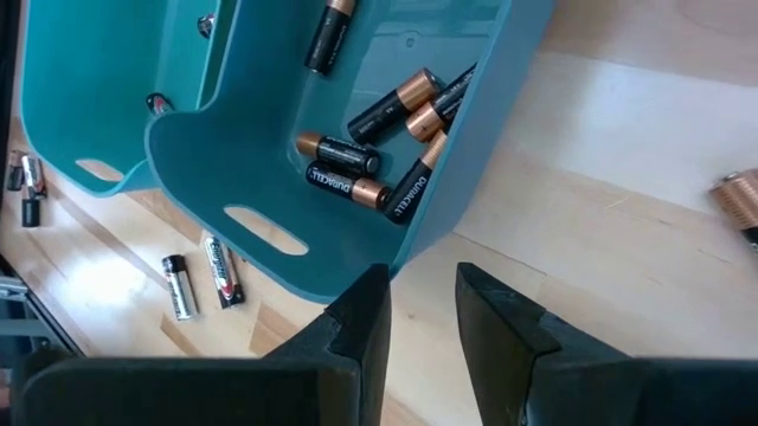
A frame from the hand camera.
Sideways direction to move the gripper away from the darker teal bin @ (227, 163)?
right
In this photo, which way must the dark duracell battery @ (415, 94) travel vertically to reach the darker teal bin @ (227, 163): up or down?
down
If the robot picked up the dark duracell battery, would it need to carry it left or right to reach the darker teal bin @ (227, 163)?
left
